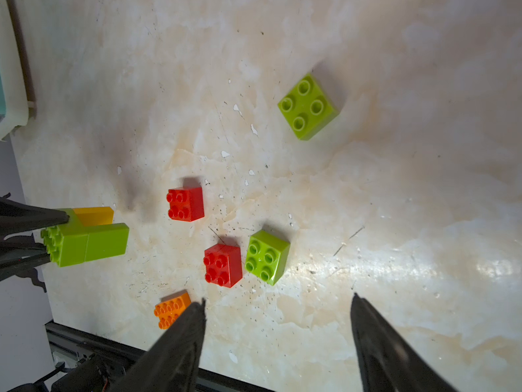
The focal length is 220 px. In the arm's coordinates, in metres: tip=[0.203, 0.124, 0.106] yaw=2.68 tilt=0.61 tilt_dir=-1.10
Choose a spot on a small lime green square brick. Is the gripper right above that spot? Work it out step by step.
Small lime green square brick: pixel (268, 249)
Spot straight below the gripper: (338, 241)
Gap right in the image ≈ -0.053 m
Gap up in the image ≈ -0.010 m
Image right, in the arm's axes = (cos(yaw), sin(yaw)) = (cos(2.68), sin(2.68)) = (-0.895, 0.445)
Image up, in the arm's axes = (-sin(yaw), cos(yaw)) = (-0.445, -0.895)
Move = gap right × image right + gap up × image up = -0.053 × (-0.895, 0.445) + (-0.010) × (-0.445, -0.895) = (0.052, -0.015) m
Target = tip + move = (0.203, 0.124) + (0.052, -0.015) = (0.255, 0.109) m
Length of the move = √(0.052² + (-0.015)²) = 0.054 m
Lined up (within 0.02 m)? 0.054 ≥ 0.02, so no
